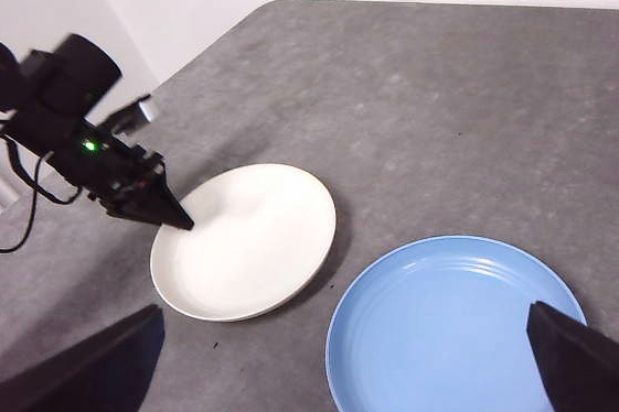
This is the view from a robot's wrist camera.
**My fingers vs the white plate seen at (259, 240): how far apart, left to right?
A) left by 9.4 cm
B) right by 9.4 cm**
A) left by 9.4 cm

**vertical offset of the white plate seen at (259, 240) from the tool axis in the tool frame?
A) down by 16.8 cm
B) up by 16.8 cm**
A) down by 16.8 cm

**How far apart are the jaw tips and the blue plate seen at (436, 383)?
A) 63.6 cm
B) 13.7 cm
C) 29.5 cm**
C) 29.5 cm

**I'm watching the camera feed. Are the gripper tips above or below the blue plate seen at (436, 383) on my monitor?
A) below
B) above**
B) above

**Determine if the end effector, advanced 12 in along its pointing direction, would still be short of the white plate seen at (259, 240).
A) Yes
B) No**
A) Yes

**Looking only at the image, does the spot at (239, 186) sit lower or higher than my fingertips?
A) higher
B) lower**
A) higher

